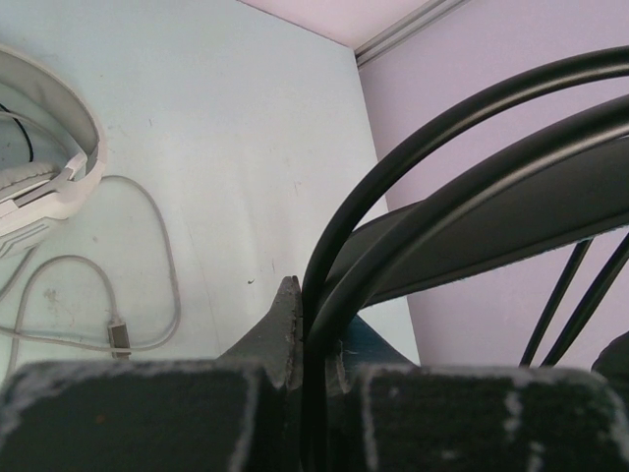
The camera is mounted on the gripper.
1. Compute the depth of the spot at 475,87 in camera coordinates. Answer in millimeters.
About 763 millimeters.
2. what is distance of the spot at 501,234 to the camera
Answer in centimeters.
Close to 9.4 centimeters.
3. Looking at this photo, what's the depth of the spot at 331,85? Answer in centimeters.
About 81.6 centimeters from the camera.
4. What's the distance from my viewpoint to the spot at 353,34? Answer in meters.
0.848 meters or so.
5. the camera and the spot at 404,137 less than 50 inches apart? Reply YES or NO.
YES
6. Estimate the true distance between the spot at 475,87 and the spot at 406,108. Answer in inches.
My estimate is 5.7 inches.
